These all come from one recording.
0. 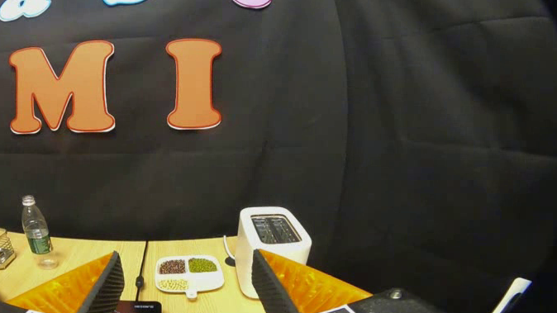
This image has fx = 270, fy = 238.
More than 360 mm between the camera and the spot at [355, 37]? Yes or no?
Yes
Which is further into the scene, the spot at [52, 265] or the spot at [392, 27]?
The spot at [392, 27]
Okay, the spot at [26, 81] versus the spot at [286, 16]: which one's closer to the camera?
The spot at [26, 81]
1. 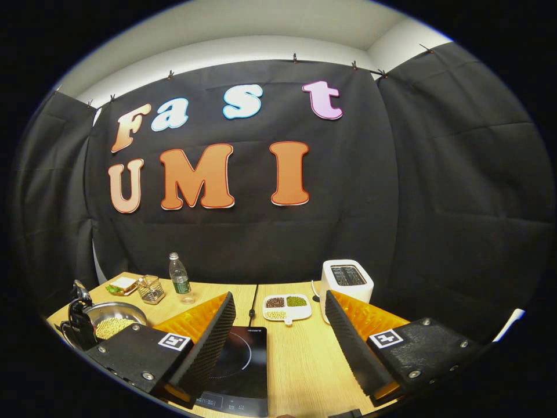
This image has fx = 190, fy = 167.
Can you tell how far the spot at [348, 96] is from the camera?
Approximately 744 mm
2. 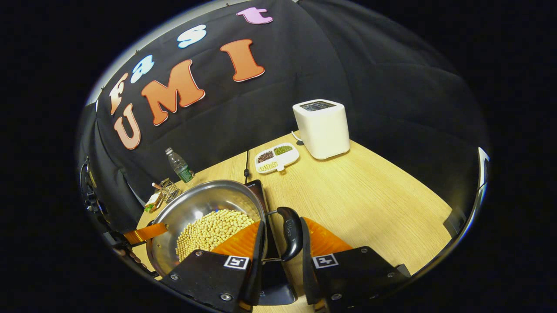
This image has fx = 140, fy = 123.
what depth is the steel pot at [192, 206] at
Approximately 244 mm
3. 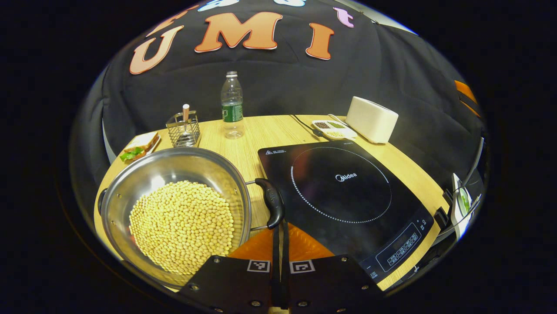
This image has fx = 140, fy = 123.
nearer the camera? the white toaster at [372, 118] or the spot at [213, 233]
The spot at [213, 233]
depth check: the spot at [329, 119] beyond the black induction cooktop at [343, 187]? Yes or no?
Yes
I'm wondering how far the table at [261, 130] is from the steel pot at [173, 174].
Approximately 328 mm
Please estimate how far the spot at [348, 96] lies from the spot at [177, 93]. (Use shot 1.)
Approximately 897 mm
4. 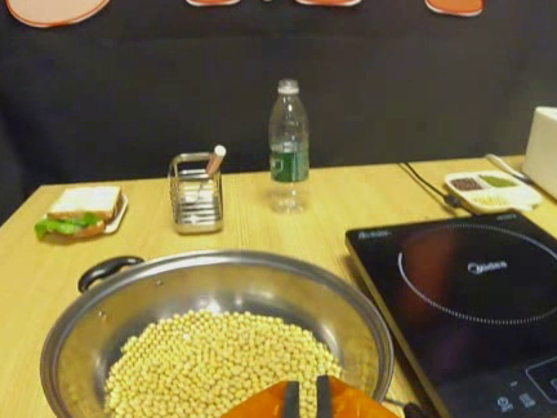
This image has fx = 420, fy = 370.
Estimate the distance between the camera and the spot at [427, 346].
Approximately 325 mm
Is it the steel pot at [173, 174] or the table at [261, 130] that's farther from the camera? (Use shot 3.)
The table
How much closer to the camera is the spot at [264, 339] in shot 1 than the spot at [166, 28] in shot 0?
303 mm
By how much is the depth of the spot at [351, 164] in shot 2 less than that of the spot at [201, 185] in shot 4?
279 mm
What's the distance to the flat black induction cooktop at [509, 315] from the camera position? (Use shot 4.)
Approximately 346 mm
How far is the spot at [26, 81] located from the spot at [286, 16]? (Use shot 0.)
Approximately 891 mm
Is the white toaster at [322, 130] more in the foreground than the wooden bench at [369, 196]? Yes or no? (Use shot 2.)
No
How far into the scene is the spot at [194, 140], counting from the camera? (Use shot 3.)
Approximately 342 mm
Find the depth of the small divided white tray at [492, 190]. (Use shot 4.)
Approximately 673 mm
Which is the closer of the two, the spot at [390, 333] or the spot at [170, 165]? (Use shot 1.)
The spot at [390, 333]
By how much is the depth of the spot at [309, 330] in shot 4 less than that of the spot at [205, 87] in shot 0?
337 mm
